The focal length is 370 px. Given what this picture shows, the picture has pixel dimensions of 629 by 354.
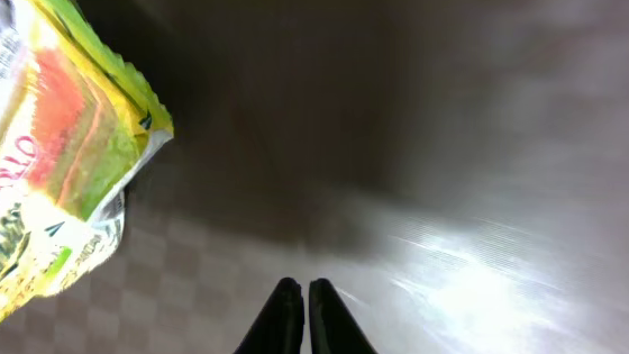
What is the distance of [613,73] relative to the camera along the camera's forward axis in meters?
0.090

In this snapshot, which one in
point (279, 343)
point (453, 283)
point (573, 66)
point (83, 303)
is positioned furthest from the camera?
point (83, 303)

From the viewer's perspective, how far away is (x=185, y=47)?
0.336 ft

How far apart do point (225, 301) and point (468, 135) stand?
0.094 meters

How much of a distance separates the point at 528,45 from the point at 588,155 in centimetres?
3.3

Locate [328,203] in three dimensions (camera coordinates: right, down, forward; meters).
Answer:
(0.004, 0.008, 0.110)

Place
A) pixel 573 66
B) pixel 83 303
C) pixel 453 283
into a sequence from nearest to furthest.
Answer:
pixel 573 66 → pixel 453 283 → pixel 83 303

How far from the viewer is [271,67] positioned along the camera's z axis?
101mm

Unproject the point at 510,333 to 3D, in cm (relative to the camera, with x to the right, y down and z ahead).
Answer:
(6.0, 4.7, 11.4)

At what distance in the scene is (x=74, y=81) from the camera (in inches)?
3.50

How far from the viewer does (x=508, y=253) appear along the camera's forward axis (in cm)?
10.7

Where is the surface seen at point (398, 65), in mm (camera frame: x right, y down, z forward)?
(22, -29, 96)

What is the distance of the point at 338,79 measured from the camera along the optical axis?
0.099 meters

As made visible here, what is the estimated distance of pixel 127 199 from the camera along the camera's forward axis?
121mm

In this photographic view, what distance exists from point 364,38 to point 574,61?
5.1 cm

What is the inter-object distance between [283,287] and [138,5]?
0.088m

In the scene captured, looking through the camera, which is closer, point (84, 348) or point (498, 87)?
point (498, 87)

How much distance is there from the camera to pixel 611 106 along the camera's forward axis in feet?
0.303

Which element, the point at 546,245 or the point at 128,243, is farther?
the point at 128,243

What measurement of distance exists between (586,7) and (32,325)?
21.0cm

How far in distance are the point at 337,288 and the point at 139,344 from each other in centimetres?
8.1

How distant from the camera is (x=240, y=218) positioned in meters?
0.115

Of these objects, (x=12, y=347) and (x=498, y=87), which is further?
(x=12, y=347)
